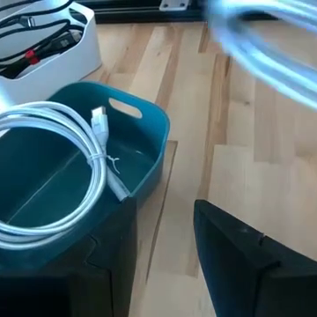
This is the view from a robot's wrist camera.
Input: What's the forward offset of the teal bin seen at column 137, row 132 from the fingertips along the tool axis? No need to be exact. Use a full sentence.
Output: Ignoring sideways offset, the teal bin seen at column 137, row 132 is ahead of the fingertips along the approach axis by 0.22 meters.
Input: Left or right of the claw is the teal bin seen at column 137, row 132? Use a full sentence.
Output: To center on the teal bin seen at column 137, row 132, the arm must translate left.
